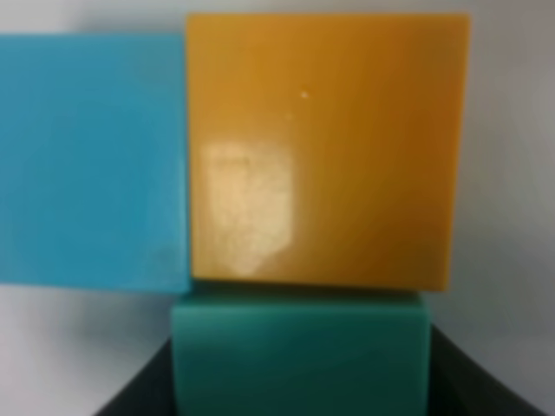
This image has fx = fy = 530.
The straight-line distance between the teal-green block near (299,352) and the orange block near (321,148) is 3.2 cm.
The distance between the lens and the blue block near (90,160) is 8.1 cm.
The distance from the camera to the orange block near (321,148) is 7.6 cm.
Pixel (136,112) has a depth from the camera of 7.9 cm.
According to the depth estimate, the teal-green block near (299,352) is 8.3 cm from the camera.
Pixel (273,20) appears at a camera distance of 7.5 cm.
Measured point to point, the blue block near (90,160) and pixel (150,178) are 1.0 cm apart.
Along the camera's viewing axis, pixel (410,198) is 7.7 cm out.
